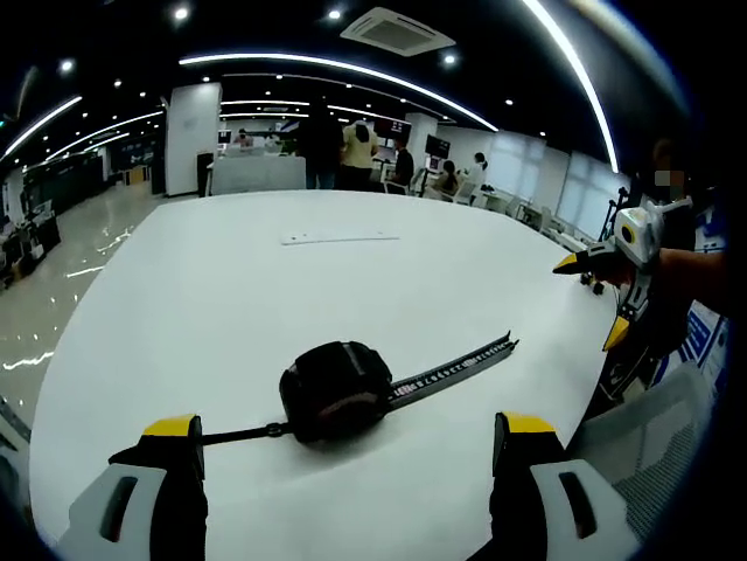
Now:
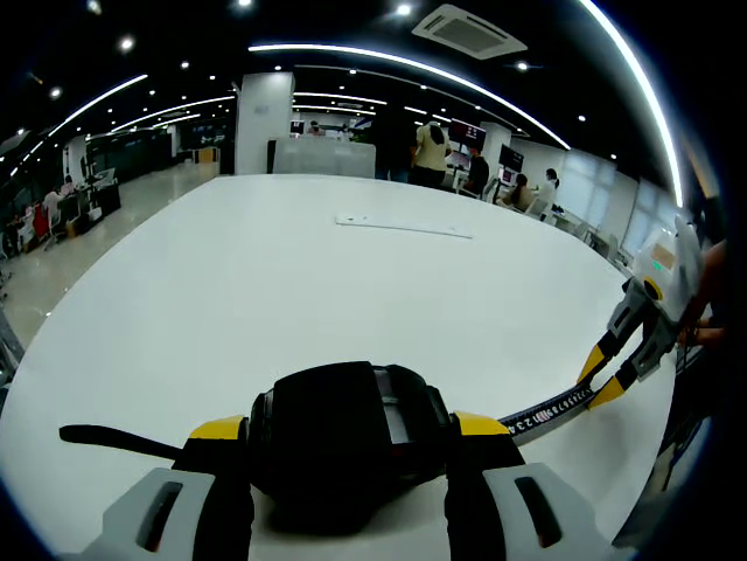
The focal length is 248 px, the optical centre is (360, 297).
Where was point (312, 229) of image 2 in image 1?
[264, 252]
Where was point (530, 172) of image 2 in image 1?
[457, 157]
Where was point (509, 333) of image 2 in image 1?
[433, 313]
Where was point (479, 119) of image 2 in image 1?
[404, 111]
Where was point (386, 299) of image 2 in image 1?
[336, 303]
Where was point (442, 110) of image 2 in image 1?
[368, 106]
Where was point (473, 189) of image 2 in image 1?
[400, 182]
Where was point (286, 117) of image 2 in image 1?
[214, 128]
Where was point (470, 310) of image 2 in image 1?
[400, 301]
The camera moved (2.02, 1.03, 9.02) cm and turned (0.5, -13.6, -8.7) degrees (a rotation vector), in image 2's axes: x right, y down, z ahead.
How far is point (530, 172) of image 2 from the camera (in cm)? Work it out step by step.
Same point in image 1: (457, 157)
Lens distortion: too large to triangulate
Depth ≈ 489.4 cm
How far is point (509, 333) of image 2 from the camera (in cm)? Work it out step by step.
Same point in image 1: (433, 313)
Lens distortion: too large to triangulate
Depth ≈ 24.5 cm
